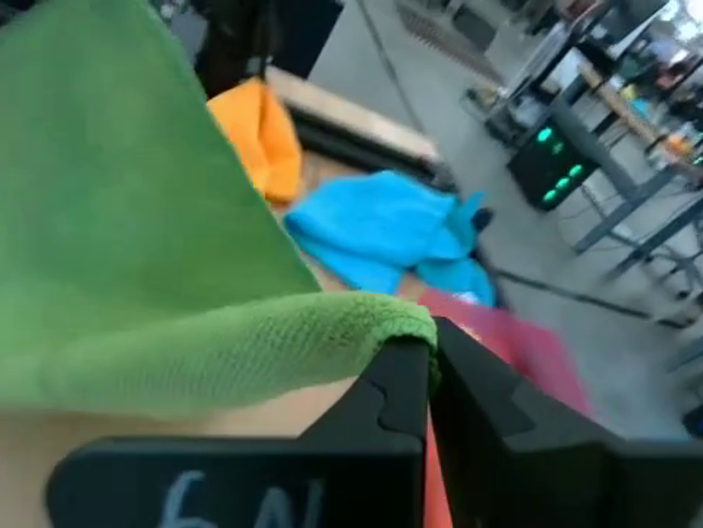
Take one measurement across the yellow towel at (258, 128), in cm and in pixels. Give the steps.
Real size ~ 12.6 cm
Edge pixels: (235, 88), (297, 195)
Apparent size = sqrt((297 - 235)**2 + (195 - 88)**2) = 124 px
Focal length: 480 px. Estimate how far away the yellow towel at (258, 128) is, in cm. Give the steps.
Depth = focal length * real size / apparent size = 480 * 12.6 / 124 = 48.8 cm
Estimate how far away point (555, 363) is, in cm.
49.2
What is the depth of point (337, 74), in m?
2.986
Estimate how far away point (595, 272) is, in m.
3.242
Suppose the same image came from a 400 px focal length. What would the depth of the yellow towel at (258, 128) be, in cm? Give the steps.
Depth = focal length * real size / apparent size = 400 * 12.6 / 124 = 40.6 cm
